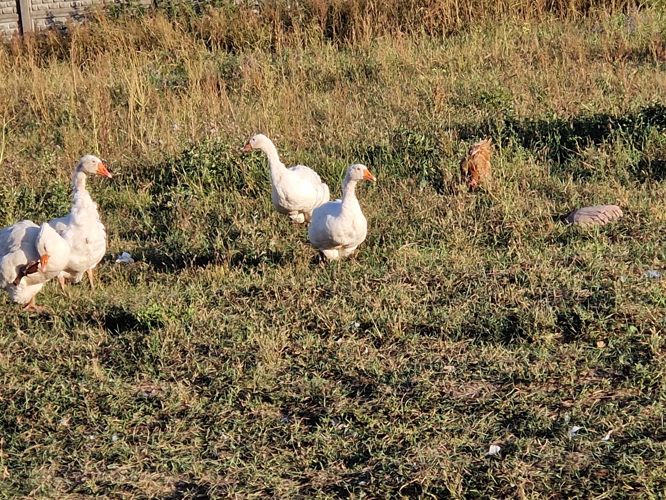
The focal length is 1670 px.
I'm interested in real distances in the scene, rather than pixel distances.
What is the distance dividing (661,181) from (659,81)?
13.7 ft

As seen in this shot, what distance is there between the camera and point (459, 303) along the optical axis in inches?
449

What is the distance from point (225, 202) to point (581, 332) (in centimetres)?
650

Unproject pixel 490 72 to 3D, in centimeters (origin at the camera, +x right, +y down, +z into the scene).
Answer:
(194, -218, 2053)

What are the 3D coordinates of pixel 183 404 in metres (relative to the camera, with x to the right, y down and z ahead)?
(-0.88, 0.91, 9.87)

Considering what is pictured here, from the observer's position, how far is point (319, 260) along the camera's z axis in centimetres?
1380

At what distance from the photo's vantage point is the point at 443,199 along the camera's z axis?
15.2m

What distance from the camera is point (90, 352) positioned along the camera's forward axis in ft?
36.2

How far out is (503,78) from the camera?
65.9 feet

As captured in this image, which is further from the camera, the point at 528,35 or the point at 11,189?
the point at 528,35

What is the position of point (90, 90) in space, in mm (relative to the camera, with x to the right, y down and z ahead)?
(-3081, -2018, 21219)

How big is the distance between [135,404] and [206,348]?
3.79ft

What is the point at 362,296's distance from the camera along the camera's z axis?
38.8ft

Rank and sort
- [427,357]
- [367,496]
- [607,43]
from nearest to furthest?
[367,496] < [427,357] < [607,43]

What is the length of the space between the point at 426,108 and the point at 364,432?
10.3 m

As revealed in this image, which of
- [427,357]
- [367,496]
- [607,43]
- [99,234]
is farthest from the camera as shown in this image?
[607,43]

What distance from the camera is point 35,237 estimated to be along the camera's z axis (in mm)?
12758

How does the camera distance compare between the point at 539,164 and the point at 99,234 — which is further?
the point at 539,164

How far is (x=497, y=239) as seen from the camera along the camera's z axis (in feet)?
44.7

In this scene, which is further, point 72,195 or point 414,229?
point 72,195

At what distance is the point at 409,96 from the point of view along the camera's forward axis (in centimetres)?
1975

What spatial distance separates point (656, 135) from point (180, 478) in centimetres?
842

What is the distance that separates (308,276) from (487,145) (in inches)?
138
